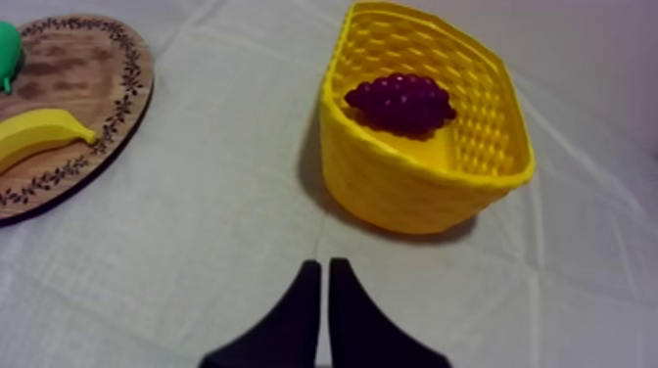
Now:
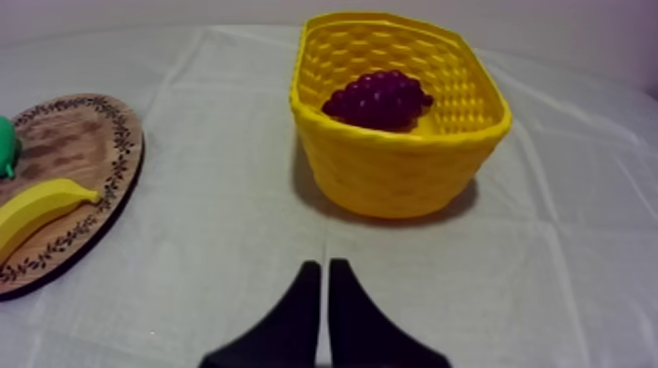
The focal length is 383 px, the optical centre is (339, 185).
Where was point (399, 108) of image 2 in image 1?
[422, 116]
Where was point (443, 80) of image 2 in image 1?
[471, 99]
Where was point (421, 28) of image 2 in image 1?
[465, 41]
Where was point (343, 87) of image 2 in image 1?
[371, 80]
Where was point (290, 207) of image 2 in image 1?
[291, 194]
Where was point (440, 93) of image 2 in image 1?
[465, 110]
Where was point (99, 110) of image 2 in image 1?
[113, 38]
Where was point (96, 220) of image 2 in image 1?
[88, 163]
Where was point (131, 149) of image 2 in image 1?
[139, 91]
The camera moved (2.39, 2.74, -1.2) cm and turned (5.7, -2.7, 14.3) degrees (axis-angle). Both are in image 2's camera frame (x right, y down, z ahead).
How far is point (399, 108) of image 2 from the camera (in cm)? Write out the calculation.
Match in image 1: (422, 116)
Lens distortion: small
Corrected for the turn = (422, 116) rotated by (-5.7, 2.7, -14.3) degrees = (425, 133)
Shift in x = 425 − 399 = 26 px
Pixels from centre = 425 − 339 = 86 px
Depth = (focal length × move right − pixels from centre × move ahead) ÷ shift = (383 × 2.39 − 86 × (-1.2)) ÷ 26 = (915.37 − (-103.2)) ÷ 26 = 1018.57 ÷ 26 = 39.2 cm
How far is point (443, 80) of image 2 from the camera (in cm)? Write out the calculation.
Match in image 1: (471, 99)
Lens distortion: too large to triangulate
Depth by eye ≈ 41.5 cm
